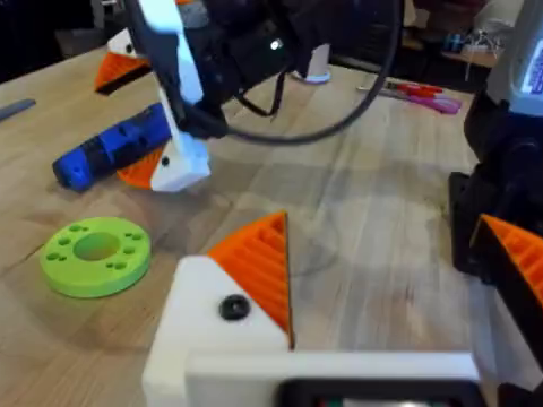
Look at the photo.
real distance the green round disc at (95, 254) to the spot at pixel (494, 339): 36.1 cm
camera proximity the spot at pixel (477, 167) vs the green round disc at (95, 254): the green round disc at (95, 254)
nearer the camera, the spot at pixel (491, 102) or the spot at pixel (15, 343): the spot at pixel (15, 343)
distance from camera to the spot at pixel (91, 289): 33.5 cm
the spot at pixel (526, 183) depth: 41.0 cm
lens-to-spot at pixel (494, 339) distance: 34.8 cm
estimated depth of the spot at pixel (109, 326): 32.5 cm
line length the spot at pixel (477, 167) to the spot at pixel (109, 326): 40.1 cm
